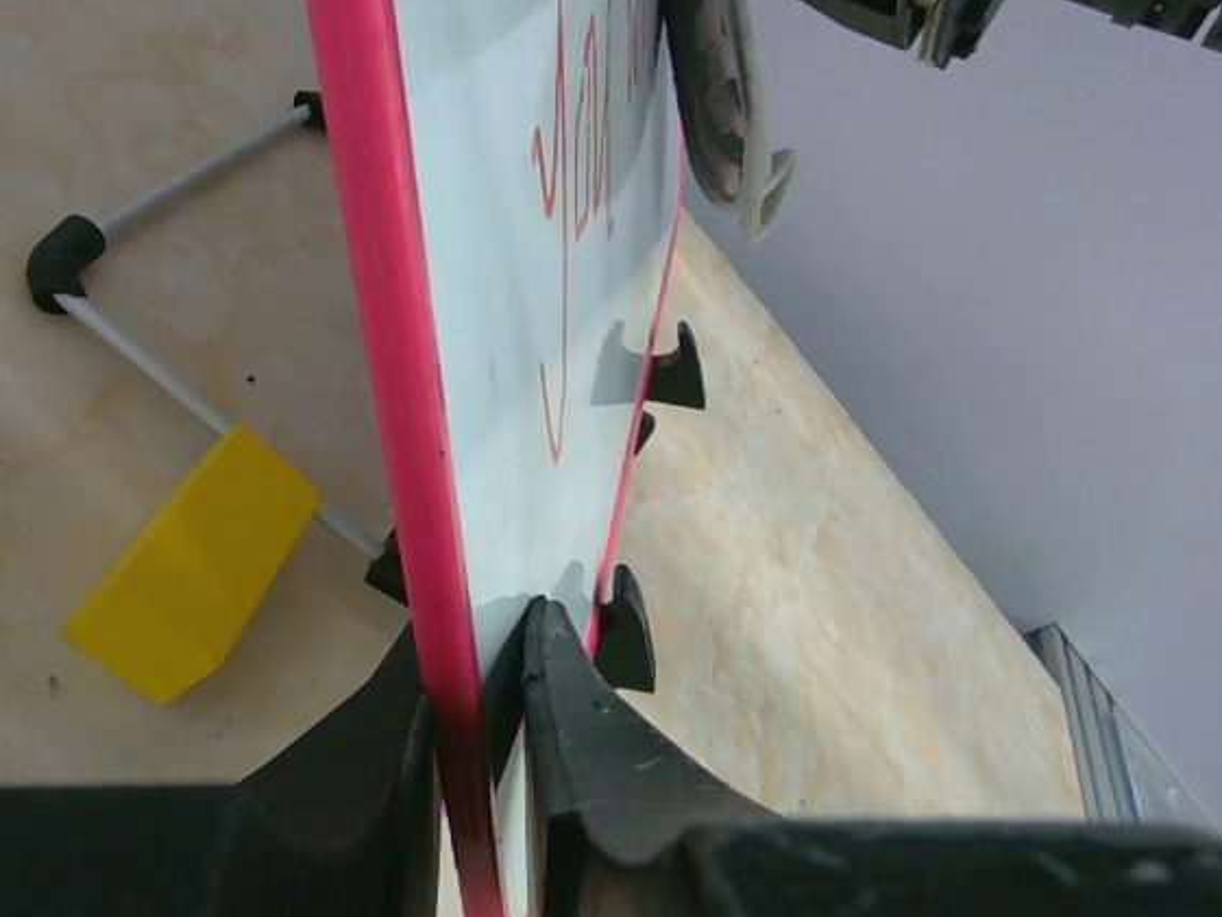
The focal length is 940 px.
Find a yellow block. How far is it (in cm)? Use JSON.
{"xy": [157, 624], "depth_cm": 17.0}
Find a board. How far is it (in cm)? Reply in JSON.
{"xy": [497, 88], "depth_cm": 10.6}
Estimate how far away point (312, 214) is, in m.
0.293
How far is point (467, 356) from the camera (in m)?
0.098
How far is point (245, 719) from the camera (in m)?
0.196
